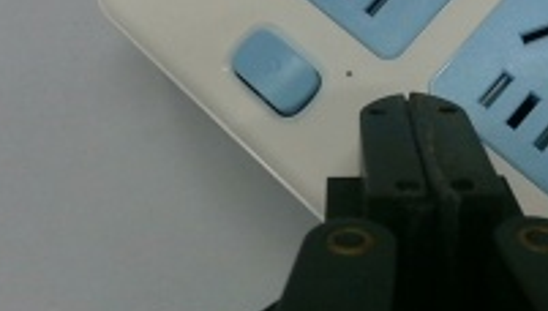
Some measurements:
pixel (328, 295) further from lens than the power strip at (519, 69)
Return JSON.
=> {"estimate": false}
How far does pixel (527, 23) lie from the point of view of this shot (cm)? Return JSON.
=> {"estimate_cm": 10.7}
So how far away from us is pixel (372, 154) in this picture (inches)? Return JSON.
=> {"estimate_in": 3.3}
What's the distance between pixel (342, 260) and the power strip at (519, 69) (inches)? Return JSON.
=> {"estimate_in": 2.4}
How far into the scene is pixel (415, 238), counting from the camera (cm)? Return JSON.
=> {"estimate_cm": 7.6}
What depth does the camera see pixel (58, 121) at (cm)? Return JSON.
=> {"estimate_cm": 16.6}
